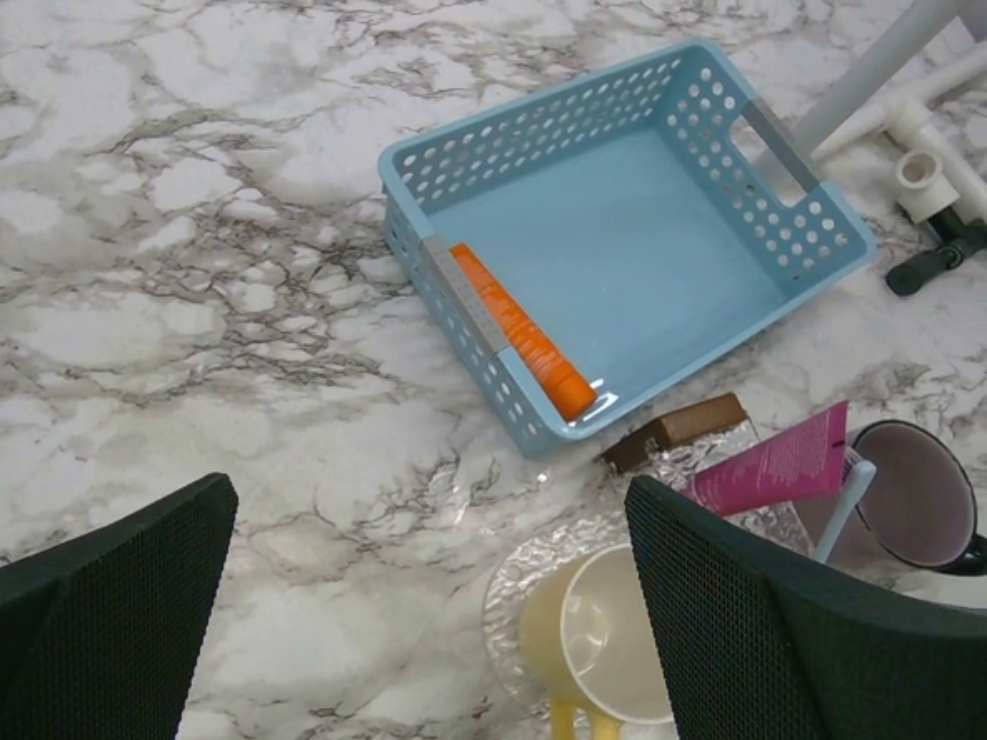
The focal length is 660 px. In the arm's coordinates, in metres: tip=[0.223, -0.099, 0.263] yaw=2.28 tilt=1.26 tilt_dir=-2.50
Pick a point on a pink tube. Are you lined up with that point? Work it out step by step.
Pink tube: pixel (796, 465)
Going straight down, the gripper lands at: (353, 600)
Error right in the image ~ 0.197 m
Error up in the image ~ 0.052 m
Image right, in the arm's axes = (cos(yaw), sin(yaw)) = (cos(2.28), sin(2.28)) = (-0.651, 0.759)
Image up, in the arm's axes = (-sin(yaw), cos(yaw)) = (-0.759, -0.651)
Move = error right * image right + error up * image up = 0.197 * (-0.651, 0.759) + 0.052 * (-0.759, -0.651) = (-0.168, 0.116) m
Target = tip + move = (0.223, -0.099) + (-0.168, 0.116) = (0.055, 0.017) m
Distance to move = sqrt((-0.168)**2 + 0.116**2) = 0.204 m
Lined up (within 0.02 m)? 0.204 >= 0.02, so no
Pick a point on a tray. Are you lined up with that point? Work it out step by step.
Tray: pixel (607, 195)
Going straight down, the gripper lands at: (353, 600)
Error right in the image ~ 0.182 m
Error up in the image ~ 0.314 m
Image right, in the arm's axes = (cos(yaw), sin(yaw)) = (cos(2.28), sin(2.28)) = (-0.651, 0.759)
Image up, in the arm's axes = (-sin(yaw), cos(yaw)) = (-0.759, -0.651)
Move = error right * image right + error up * image up = 0.182 * (-0.651, 0.759) + 0.314 * (-0.759, -0.651) = (-0.357, -0.066) m
Target = tip + move = (0.223, -0.099) + (-0.357, -0.066) = (-0.134, -0.165) m
Distance to move = sqrt((-0.357)**2 + (-0.066)**2) = 0.363 m
Lined up (within 0.02 m)? 0.363 >= 0.02, so no
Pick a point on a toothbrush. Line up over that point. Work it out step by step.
Toothbrush: pixel (859, 470)
Going straight down, the gripper lands at: (353, 600)
Error right in the image ~ 0.207 m
Error up in the image ~ 0.043 m
Image right, in the arm's axes = (cos(yaw), sin(yaw)) = (cos(2.28), sin(2.28)) = (-0.651, 0.759)
Image up, in the arm's axes = (-sin(yaw), cos(yaw)) = (-0.759, -0.651)
Move = error right * image right + error up * image up = 0.207 * (-0.651, 0.759) + 0.043 * (-0.759, -0.651) = (-0.167, 0.129) m
Target = tip + move = (0.223, -0.099) + (-0.167, 0.129) = (0.056, 0.030) m
Distance to move = sqrt((-0.167)**2 + 0.129**2) = 0.211 m
Lined up to begin with (within 0.02 m)? 0.211 >= 0.02, so no
